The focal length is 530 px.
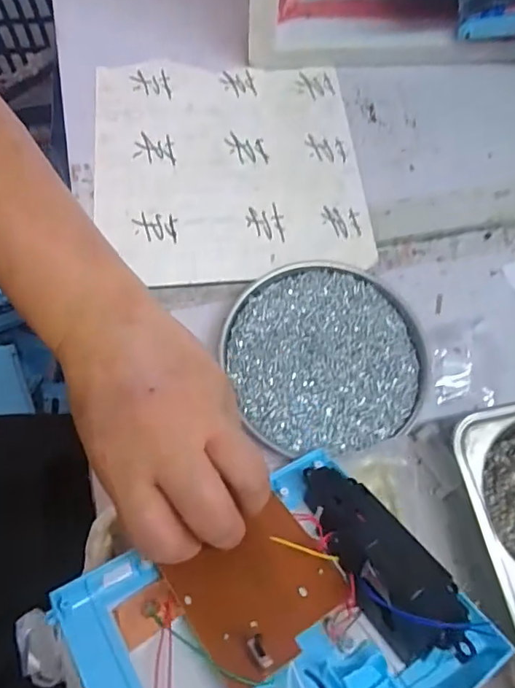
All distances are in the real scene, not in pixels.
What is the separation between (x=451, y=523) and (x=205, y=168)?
0.314 m

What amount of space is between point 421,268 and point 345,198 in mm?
81

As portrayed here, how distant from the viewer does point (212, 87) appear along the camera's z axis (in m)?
0.457

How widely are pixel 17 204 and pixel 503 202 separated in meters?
0.361

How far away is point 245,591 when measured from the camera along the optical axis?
26.0cm

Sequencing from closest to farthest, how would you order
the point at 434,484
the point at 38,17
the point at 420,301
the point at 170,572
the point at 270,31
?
the point at 170,572 < the point at 434,484 < the point at 420,301 < the point at 270,31 < the point at 38,17

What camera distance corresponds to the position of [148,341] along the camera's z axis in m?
0.260

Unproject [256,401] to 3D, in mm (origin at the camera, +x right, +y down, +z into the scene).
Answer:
(-1, 37, 351)

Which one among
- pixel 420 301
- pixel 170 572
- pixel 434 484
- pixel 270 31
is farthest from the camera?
pixel 270 31

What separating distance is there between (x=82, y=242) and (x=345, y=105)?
28.5cm

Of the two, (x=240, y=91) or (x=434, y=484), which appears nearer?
(x=434, y=484)

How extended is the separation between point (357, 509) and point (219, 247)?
8.20 inches

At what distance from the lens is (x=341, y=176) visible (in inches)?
16.83

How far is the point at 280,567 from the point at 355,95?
0.382 meters

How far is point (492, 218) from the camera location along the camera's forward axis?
1.388ft

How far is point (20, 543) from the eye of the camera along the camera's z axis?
1.297 feet

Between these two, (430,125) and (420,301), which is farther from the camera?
(430,125)

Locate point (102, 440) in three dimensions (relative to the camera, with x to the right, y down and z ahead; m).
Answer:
(-0.067, 0.041, 0.233)

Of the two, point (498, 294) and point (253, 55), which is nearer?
point (498, 294)

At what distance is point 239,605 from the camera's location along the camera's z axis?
0.254 m

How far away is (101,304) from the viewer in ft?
0.889

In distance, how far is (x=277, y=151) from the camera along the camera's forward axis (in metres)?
0.432

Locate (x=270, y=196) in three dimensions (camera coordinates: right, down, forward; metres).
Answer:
(0.010, -0.117, 0.414)
